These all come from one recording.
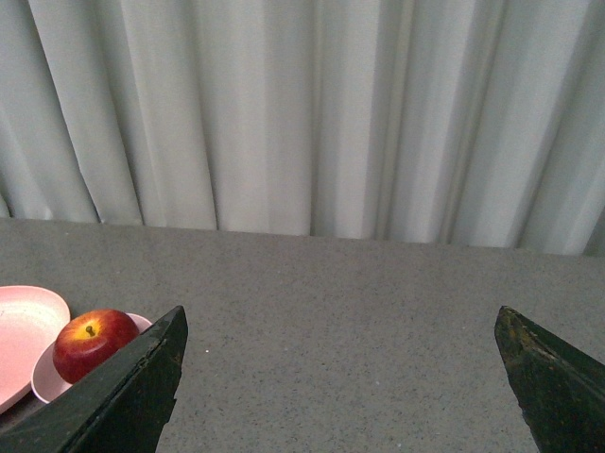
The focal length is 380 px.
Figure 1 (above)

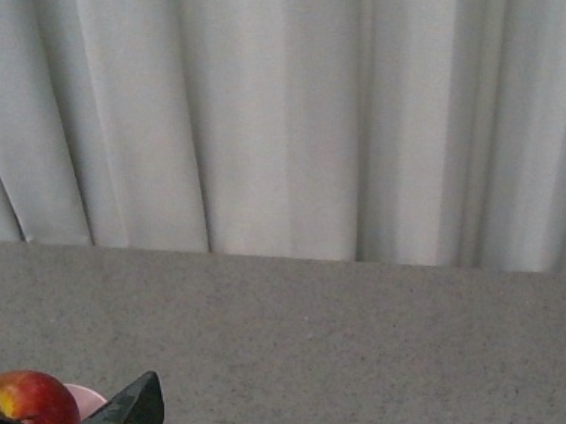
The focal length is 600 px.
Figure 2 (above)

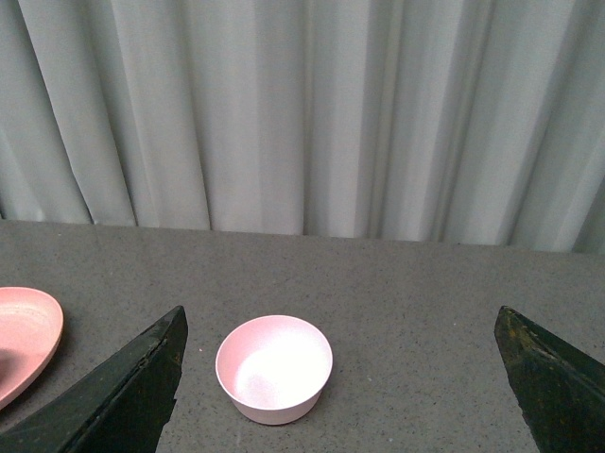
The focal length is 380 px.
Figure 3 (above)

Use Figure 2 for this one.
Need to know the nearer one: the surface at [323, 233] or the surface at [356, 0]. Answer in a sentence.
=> Checking the surface at [323, 233] against the surface at [356, 0], the one with less depth is the surface at [356, 0].
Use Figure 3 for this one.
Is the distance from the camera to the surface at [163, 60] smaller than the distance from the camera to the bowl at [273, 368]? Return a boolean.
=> False
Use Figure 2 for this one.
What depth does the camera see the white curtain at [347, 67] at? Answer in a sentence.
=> The white curtain at [347, 67] is at a depth of 59.4 centimetres.
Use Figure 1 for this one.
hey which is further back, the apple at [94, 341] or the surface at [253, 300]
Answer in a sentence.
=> Of the two, the apple at [94, 341] and the surface at [253, 300], the farther is the surface at [253, 300].
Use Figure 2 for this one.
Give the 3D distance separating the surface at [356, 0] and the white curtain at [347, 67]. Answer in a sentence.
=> The direct distance between the surface at [356, 0] and the white curtain at [347, 67] works out to 6.2 centimetres.
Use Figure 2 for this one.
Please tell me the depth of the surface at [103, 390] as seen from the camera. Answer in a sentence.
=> Judging by eye, the surface at [103, 390] is 51.9 centimetres from the camera.
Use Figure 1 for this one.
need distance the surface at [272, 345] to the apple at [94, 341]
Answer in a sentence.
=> The estimated distance from the apple at [94, 341] to the surface at [272, 345] is 20.1 centimetres.
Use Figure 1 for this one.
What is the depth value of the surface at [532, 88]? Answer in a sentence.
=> The surface at [532, 88] has a depth from the camera of 54.9 centimetres.
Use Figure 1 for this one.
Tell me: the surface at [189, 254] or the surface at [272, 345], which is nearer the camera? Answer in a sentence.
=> In the depth comparison of the surface at [189, 254] and the surface at [272, 345], the closer one is the surface at [272, 345].
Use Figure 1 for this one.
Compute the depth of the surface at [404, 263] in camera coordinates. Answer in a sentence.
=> The camera's distance to the surface at [404, 263] comes out to 61.6 centimetres.
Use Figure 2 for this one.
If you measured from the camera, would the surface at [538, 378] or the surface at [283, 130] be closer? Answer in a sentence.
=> Looking at the surface at [538, 378] and the surface at [283, 130], what sits nearer the lens is the surface at [538, 378].
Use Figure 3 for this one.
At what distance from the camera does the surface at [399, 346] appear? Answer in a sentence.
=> The estimated depth of the surface at [399, 346] from the camera is 46.8 centimetres.
